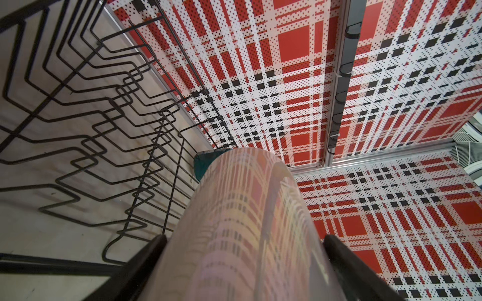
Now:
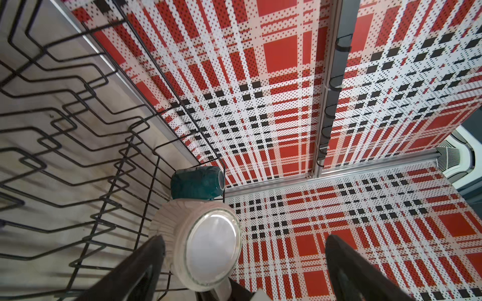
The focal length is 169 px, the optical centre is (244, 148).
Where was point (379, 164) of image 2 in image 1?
[392, 153]
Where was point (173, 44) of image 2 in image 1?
[197, 37]
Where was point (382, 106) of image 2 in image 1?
[394, 93]
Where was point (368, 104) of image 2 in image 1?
[379, 92]
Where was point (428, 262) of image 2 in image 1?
[438, 248]
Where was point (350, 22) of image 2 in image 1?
[359, 10]
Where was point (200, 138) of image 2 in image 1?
[217, 126]
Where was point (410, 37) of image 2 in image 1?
[420, 23]
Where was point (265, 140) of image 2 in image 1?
[277, 128]
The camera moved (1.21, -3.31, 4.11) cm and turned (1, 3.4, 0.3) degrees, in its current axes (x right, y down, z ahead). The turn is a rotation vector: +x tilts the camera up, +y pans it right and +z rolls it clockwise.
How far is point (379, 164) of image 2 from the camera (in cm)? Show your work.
Match in image 1: (392, 153)
Lens distortion: small
Without the rotation = (392, 153) rotated by (-1, -3.4, -0.3) degrees = (375, 155)
Disparity in y = 155 - 164 = -9 px, too small to triangulate
Depth ≈ 73.9 cm
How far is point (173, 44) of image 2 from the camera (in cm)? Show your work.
Match in image 1: (197, 37)
Lens distortion: small, but non-square pixels can throw off triangulation
Depth ≈ 35.8 cm
